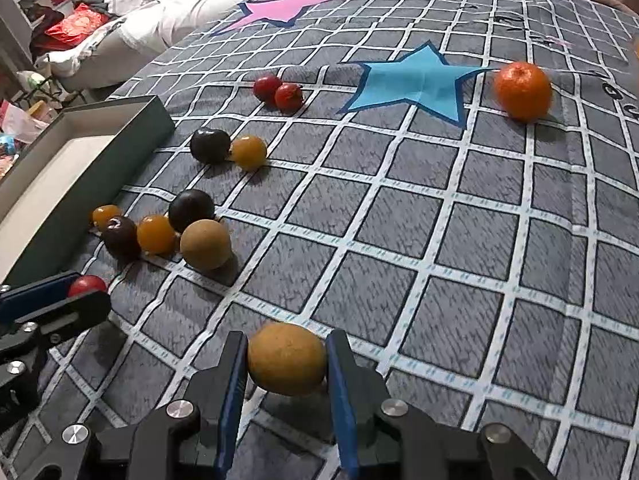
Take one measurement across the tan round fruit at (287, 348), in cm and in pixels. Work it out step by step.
Physical size ≈ 2.4 cm
Edge pixels: (287, 322), (287, 396)
Size in the image = 396 − 322 = 74 px
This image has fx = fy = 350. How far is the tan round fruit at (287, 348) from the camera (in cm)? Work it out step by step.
Distance = focal length × physical size ÷ size in the image = 350 × 2.4 ÷ 74 = 11.4 cm
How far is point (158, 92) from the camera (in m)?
0.353
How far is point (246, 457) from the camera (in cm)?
11.8
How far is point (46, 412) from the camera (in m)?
0.154
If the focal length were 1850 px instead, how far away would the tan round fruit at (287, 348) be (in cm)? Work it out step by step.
Distance = focal length × physical size ÷ size in the image = 1850 × 2.4 ÷ 74 = 60.0 cm
